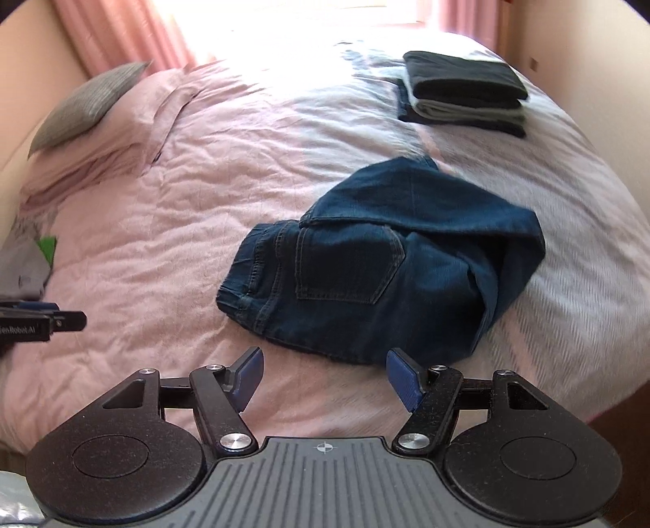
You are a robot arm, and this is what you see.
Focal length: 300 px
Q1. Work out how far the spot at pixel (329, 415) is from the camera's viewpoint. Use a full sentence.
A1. The camera depth at the spot at pixel (329, 415) is 33.5 cm.

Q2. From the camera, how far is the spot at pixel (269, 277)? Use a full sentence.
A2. From the lens, the spot at pixel (269, 277) is about 42.2 cm away.

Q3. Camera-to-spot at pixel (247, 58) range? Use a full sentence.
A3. Measured from the camera, the spot at pixel (247, 58) is 95.6 cm away.

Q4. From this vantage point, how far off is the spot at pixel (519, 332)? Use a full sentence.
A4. The camera's distance to the spot at pixel (519, 332) comes out to 33.1 cm.

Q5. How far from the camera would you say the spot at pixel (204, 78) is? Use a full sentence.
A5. The spot at pixel (204, 78) is at a depth of 92.2 cm.

